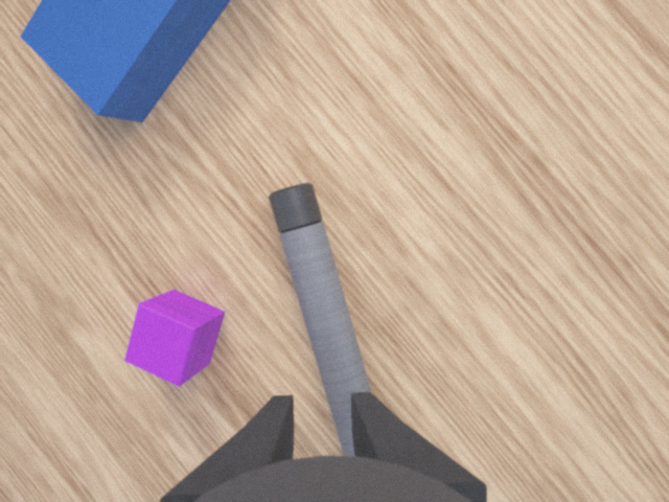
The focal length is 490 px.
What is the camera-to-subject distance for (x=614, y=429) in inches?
6.61

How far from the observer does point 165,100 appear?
191 mm

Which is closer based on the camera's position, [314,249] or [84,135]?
[314,249]

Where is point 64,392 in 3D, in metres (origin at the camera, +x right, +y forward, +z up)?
(-0.124, 0.224, -0.065)

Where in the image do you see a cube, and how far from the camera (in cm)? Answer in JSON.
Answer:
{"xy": [174, 336], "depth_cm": 17.7}

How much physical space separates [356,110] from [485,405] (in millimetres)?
116

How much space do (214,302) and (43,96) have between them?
11.2 centimetres

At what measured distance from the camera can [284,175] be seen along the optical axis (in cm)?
18.3

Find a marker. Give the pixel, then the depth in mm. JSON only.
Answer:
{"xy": [321, 302], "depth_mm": 170}

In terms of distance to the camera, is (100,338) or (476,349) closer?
(476,349)

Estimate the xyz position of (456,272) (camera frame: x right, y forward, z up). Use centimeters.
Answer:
(4.3, 17.3, -0.8)

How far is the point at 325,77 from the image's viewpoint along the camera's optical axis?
174mm

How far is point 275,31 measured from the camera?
0.176 metres

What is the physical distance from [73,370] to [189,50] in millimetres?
149

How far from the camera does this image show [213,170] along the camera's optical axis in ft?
0.624

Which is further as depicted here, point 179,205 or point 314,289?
point 179,205

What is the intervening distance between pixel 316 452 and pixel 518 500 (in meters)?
0.078

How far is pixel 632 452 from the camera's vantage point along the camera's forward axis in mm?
168

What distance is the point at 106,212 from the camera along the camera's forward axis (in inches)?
8.06
